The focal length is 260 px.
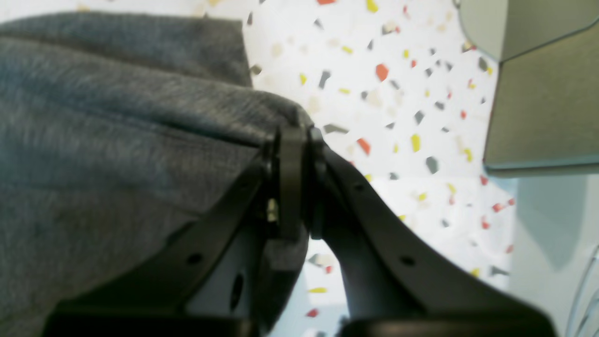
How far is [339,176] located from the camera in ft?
0.293

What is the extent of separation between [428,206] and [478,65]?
0.140 m

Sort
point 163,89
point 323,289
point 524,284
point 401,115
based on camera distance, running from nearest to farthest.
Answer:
1. point 163,89
2. point 323,289
3. point 401,115
4. point 524,284

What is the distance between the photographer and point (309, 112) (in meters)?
0.168

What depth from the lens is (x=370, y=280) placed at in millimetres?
65

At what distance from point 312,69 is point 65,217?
0.507 ft

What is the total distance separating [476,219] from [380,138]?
0.116 metres

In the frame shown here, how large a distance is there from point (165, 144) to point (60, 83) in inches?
1.89

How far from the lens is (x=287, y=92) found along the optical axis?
0.164m

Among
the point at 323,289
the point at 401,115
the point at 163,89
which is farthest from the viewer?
the point at 401,115

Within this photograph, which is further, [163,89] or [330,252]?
[330,252]

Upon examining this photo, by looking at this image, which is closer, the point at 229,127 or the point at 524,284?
the point at 229,127

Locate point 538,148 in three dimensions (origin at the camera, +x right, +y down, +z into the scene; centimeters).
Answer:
(17.6, -1.5, 18.7)

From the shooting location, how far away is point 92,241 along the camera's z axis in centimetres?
11.5

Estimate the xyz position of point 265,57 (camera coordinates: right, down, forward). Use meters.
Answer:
(-0.021, -0.069, 0.160)

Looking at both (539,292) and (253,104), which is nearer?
(253,104)

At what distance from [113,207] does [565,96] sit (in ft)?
0.959

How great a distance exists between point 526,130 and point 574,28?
81mm

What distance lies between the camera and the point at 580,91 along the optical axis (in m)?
0.173

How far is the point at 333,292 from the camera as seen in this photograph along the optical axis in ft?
0.550

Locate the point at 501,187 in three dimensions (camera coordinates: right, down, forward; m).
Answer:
(0.182, 0.017, 0.230)

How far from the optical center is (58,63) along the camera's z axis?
109 mm

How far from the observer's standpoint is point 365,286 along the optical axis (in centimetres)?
6.9
